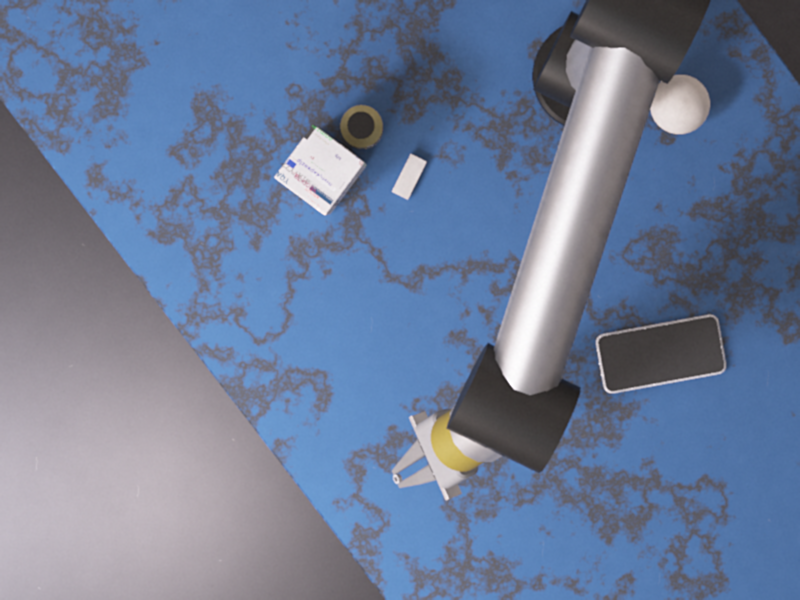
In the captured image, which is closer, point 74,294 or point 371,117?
point 371,117

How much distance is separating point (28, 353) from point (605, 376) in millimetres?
1078

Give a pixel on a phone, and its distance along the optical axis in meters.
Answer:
(661, 353), 2.735 meters

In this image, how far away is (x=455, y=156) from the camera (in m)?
2.73

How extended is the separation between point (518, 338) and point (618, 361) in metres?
0.41

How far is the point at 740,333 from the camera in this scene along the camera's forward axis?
2743 mm

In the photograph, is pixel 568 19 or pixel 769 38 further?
pixel 769 38

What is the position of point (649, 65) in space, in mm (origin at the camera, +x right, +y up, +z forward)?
(236, 221, 2263)

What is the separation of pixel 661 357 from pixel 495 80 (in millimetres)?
368

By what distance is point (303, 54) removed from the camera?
8.956 ft

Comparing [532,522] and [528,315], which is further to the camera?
[532,522]

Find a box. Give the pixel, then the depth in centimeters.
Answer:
[320, 170], 254.6 centimeters

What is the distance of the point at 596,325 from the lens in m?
2.74

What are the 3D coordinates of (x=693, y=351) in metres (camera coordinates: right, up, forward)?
(0.335, -0.059, 2.735)

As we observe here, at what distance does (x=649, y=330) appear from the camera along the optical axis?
2734mm

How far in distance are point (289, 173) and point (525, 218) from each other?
0.33 metres

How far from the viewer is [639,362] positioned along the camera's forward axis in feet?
8.97

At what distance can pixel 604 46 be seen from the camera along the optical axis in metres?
2.27

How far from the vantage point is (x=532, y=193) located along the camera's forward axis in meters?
2.74
